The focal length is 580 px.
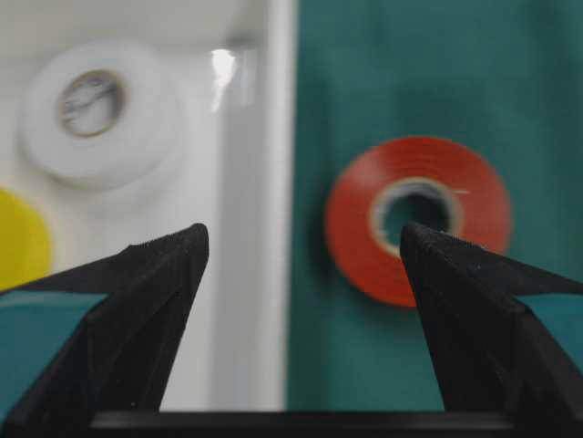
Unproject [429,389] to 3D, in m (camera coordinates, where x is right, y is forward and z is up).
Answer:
(0.061, 0.239, -0.072)

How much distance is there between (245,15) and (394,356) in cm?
18.1

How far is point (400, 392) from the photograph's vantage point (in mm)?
241

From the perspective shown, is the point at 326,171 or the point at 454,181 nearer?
the point at 454,181

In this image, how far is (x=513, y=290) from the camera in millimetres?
103

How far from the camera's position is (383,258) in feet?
0.79

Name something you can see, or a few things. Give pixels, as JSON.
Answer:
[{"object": "red-orange roll", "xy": [416, 219]}]

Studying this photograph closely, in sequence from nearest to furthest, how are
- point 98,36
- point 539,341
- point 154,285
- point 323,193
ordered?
point 539,341 < point 154,285 < point 323,193 < point 98,36

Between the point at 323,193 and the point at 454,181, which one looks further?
the point at 323,193

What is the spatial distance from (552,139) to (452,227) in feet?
0.23

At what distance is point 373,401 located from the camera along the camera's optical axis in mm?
242

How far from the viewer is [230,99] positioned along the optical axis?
0.968 ft

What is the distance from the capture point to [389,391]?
0.24 m

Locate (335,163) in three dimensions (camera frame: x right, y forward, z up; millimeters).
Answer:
(25, 276, 24)

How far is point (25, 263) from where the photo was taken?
272mm

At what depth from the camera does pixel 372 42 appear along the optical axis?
29.2cm

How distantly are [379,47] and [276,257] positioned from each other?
0.13m

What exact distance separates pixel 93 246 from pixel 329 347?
12.5 centimetres
